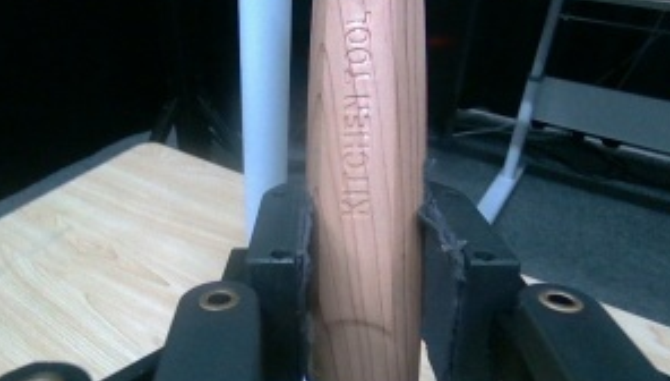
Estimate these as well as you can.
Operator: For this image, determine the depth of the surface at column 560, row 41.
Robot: approximately 5.1 feet
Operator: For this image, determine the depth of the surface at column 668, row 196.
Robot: approximately 5.6 feet
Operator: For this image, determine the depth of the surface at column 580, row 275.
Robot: approximately 4.4 feet
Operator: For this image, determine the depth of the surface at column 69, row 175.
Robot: approximately 5.1 feet
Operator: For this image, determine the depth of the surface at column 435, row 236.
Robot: approximately 0.3 feet
